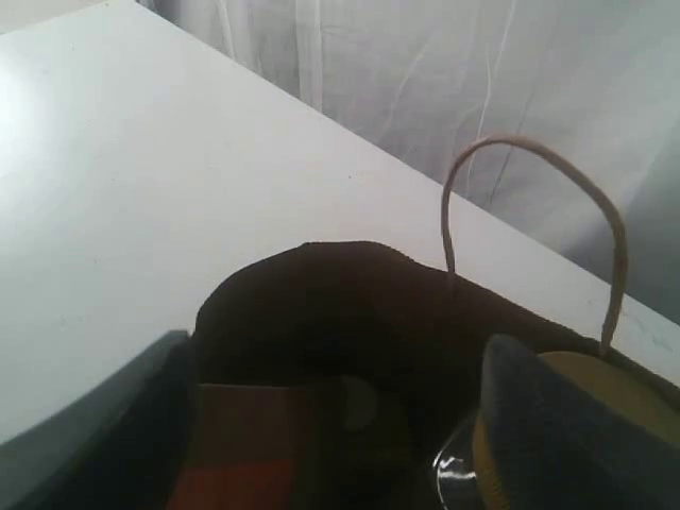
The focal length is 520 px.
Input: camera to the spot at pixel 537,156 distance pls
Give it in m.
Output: It's about 0.696m away.
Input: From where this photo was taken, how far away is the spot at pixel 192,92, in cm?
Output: About 82.6cm from the camera.
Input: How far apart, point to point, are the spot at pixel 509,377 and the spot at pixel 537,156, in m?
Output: Straight line: 0.648m.
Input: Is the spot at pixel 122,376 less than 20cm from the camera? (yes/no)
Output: Yes
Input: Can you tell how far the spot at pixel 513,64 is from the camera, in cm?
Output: Depth: 64.8cm.
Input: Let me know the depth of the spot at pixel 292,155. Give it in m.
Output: The camera is 0.729m from the spot at pixel 292,155.
